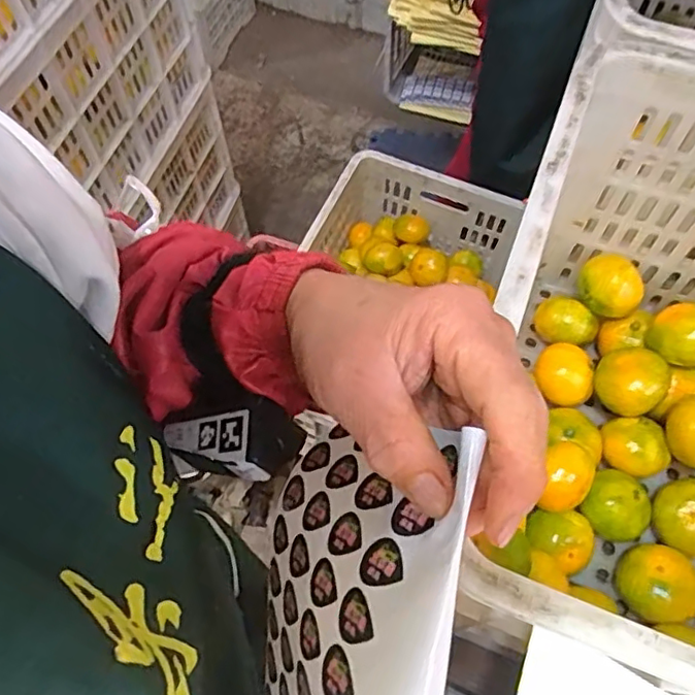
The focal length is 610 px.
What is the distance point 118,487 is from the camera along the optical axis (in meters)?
0.217

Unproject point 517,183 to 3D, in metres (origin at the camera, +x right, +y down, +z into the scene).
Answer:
(0.304, -0.295, 1.097)

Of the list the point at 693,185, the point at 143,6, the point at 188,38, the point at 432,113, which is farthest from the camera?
the point at 432,113

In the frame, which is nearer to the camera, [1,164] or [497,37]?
[1,164]

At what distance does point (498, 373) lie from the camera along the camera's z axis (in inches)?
7.30

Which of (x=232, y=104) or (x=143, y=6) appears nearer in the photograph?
(x=143, y=6)

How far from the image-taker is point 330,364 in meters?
0.218

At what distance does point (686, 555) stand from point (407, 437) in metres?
0.472

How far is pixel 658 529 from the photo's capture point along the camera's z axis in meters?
0.565

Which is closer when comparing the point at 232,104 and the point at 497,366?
the point at 497,366

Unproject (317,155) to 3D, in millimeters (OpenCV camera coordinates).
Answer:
(-97, -613, 1948)

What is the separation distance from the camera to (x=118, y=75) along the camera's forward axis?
2.972 ft

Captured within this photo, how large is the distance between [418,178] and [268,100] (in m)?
1.182

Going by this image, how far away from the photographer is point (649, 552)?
21.37 inches

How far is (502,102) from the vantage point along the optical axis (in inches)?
40.25

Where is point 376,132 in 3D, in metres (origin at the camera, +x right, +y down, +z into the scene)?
(0.093, -0.684, 1.945)

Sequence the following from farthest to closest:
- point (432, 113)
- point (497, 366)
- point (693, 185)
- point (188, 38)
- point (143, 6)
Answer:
point (432, 113) → point (188, 38) → point (143, 6) → point (693, 185) → point (497, 366)

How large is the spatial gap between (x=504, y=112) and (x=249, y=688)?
969mm

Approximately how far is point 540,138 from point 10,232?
3.115ft

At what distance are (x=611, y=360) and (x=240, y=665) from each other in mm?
433

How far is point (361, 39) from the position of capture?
225.3 cm

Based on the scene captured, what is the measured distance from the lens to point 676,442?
1.842ft

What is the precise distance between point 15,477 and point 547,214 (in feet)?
1.083
